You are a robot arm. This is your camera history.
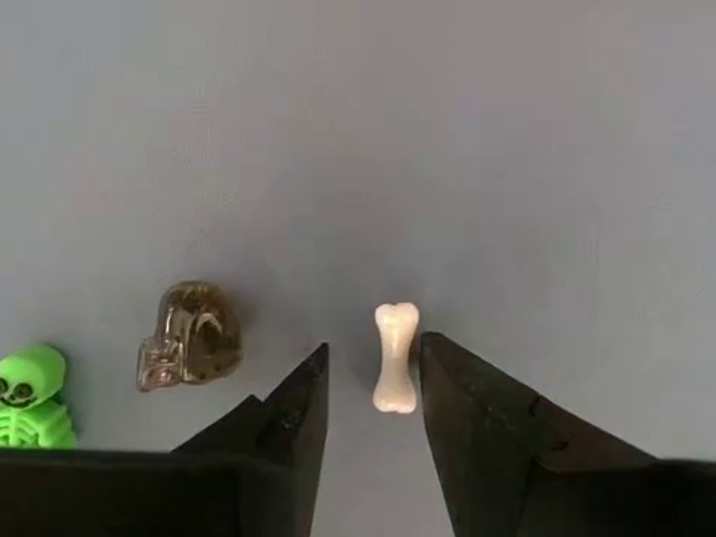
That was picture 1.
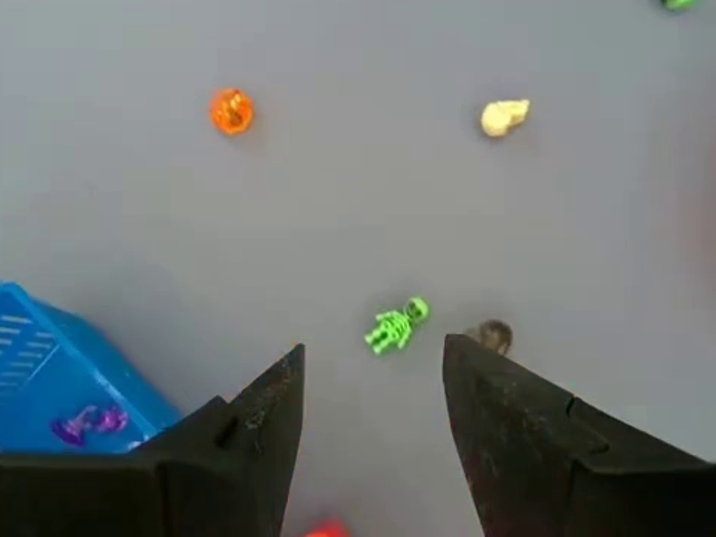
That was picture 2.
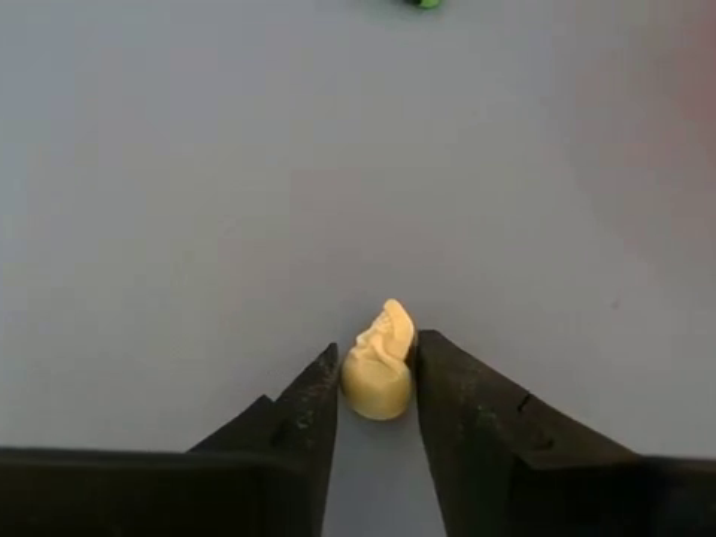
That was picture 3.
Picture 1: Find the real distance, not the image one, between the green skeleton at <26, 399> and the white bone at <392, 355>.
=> 79 mm.
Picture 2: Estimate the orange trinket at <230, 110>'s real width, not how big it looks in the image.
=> 24 mm.
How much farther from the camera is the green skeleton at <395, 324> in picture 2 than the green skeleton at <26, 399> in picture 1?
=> 138 mm.
